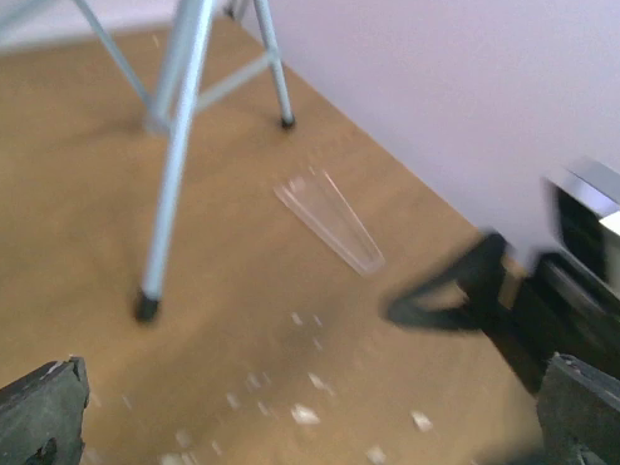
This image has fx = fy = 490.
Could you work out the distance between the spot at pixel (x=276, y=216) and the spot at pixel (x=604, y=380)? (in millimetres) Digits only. 478
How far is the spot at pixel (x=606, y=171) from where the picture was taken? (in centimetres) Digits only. 20.7
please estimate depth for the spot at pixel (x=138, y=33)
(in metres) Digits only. 0.649
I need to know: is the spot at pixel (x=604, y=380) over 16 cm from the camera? nope
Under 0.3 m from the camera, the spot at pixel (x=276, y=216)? nope
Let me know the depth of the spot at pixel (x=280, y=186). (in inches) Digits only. 22.9
